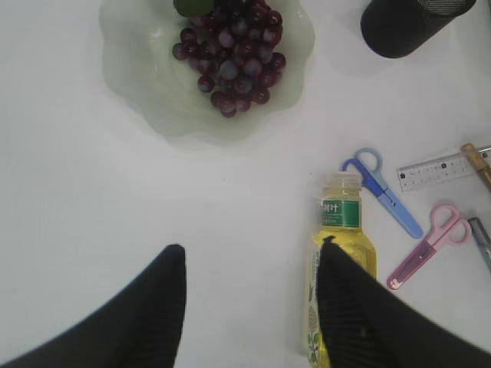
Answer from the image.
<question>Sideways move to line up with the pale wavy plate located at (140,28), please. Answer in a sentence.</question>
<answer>Taken left-right from the claw, the pale wavy plate located at (140,28) is located 4.7in left.</answer>
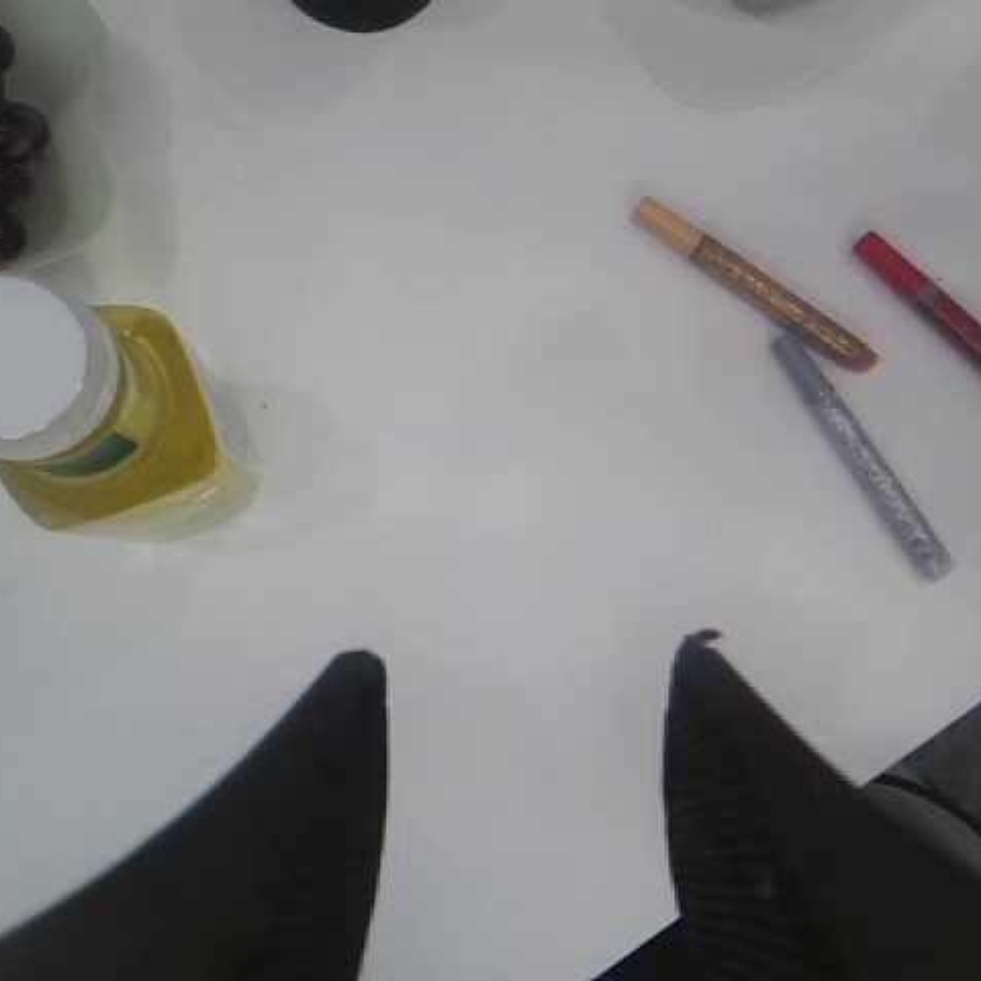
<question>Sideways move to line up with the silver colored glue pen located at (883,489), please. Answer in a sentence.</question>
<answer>Taken left-right from the claw, the silver colored glue pen located at (883,489) is located 6.4in right.</answer>
